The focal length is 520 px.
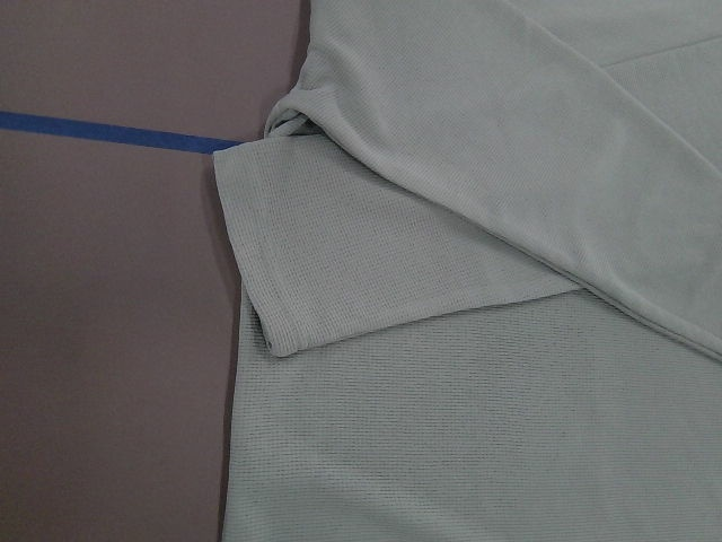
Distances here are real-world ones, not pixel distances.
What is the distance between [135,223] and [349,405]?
0.155m

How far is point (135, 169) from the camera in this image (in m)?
0.292

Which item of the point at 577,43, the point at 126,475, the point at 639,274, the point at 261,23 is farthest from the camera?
the point at 577,43

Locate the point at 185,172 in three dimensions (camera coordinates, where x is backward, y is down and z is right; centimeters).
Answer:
(-29.9, -5.8, -10.0)

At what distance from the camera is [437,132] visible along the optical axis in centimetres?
34.1

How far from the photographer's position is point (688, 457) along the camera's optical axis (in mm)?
345

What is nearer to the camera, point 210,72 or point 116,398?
point 116,398

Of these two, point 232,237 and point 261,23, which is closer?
point 232,237

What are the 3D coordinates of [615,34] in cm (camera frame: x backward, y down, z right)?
(-39.4, -18.1, 19.1)

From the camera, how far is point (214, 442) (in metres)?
0.278

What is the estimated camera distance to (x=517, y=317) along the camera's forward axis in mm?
333

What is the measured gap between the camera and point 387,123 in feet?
1.098

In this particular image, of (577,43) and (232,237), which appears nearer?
(232,237)

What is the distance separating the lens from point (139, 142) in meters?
0.295

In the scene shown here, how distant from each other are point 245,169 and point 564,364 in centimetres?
23.1

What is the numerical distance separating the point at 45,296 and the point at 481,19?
1.066 feet

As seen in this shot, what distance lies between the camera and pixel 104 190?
286 millimetres

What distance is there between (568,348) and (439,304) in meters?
0.092

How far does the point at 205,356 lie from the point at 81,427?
68 millimetres

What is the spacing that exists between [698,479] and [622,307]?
0.403 feet

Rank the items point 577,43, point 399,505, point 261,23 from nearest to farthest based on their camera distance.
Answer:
point 399,505 < point 261,23 < point 577,43

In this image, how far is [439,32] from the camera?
356mm

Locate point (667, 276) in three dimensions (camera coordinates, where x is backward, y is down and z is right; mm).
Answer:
(-364, 1, 213)
